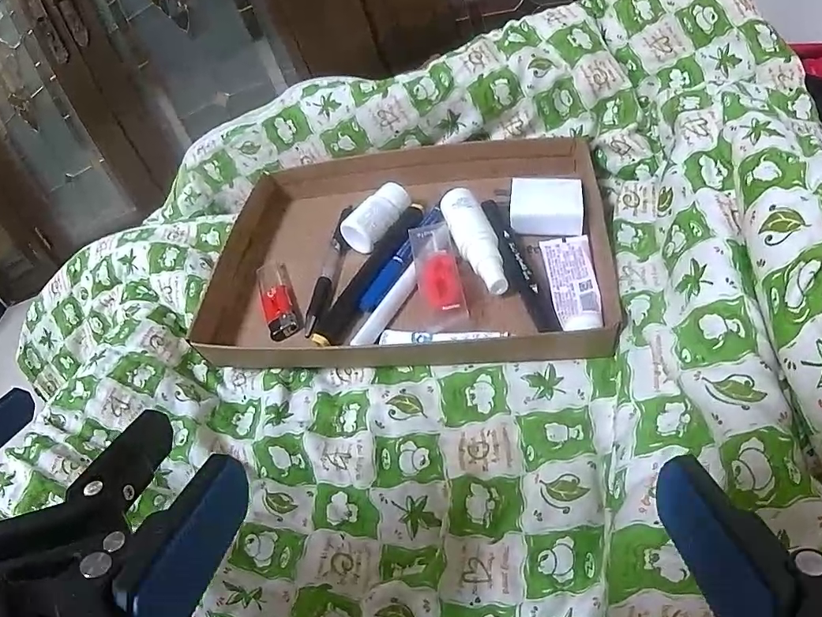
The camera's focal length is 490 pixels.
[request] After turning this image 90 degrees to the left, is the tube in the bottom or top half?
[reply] top
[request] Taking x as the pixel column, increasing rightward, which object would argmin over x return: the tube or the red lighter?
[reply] the red lighter
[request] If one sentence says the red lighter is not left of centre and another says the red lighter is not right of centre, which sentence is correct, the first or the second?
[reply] the second
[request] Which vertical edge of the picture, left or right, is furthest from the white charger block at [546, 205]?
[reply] left
